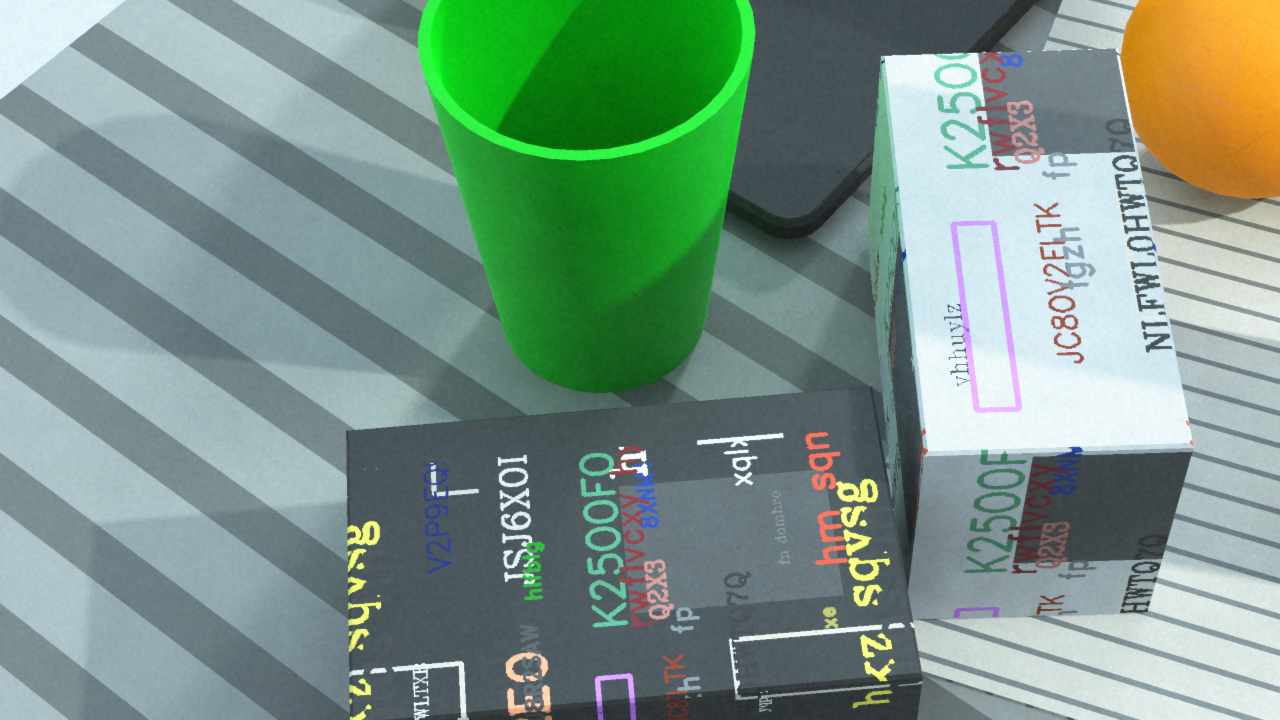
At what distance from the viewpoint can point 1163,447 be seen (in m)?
0.540

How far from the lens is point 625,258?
589 mm

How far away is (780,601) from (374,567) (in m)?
0.092

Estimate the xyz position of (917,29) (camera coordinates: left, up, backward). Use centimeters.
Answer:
(-8.2, 9.7, -70.9)

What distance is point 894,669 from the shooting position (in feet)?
1.717

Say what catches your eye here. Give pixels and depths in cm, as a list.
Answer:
- box (1022,336): 55.9 cm

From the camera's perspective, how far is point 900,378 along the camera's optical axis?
0.590 m

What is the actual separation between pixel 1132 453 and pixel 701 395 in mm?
140

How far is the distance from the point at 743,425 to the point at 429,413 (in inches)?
4.48

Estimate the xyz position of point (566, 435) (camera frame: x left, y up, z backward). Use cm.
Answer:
(1.7, -1.8, -56.2)

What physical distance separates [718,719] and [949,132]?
163mm

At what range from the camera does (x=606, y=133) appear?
647mm

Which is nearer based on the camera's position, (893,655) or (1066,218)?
(893,655)

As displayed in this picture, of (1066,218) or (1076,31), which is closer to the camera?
(1066,218)

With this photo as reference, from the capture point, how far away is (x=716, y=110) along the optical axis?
1.833 ft

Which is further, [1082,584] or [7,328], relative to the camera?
[7,328]

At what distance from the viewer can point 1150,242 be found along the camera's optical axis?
57.4 centimetres

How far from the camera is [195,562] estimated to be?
617mm
